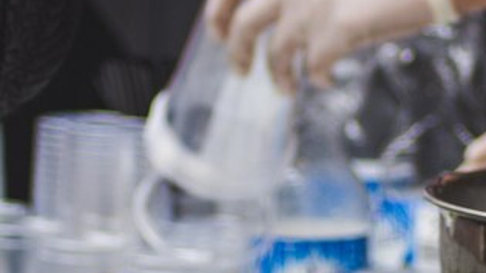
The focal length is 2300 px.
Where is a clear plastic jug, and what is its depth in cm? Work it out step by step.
Pixel: (221, 124)
Edge pixels: (198, 22), (238, 198)
Size in the image = sqrt((238 - 198)^2 + (198 - 22)^2) = 180 px
Actual size ≈ 13.4 cm
Distance = focal length * actual size / size in the image = 2300 * 13.4 / 180 = 171.2 cm
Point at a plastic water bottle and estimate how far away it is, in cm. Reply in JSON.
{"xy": [313, 242], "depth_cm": 160.0}
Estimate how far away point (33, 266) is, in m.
1.701
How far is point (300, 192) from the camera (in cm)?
181.2
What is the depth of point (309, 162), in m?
1.833
